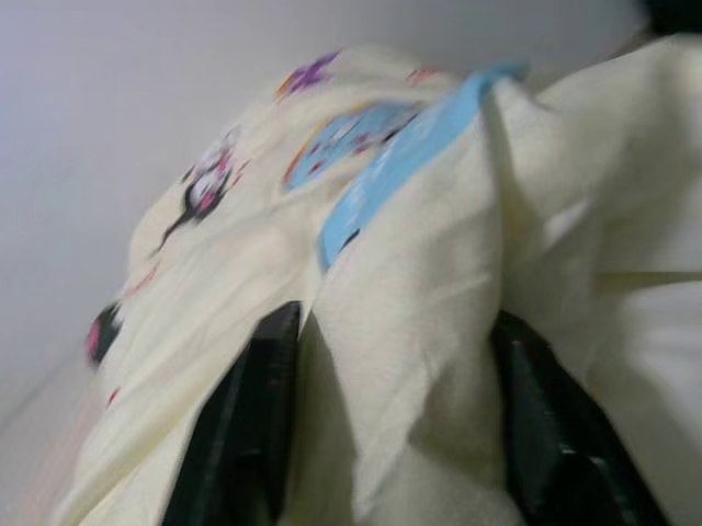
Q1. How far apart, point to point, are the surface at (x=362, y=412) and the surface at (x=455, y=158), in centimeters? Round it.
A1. 6

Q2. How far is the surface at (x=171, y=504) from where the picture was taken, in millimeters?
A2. 63

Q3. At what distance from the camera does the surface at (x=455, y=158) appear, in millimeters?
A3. 102

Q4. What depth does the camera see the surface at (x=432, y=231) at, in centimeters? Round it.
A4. 9

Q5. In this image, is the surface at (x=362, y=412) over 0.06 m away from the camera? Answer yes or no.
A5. yes

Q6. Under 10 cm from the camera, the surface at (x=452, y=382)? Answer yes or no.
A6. yes

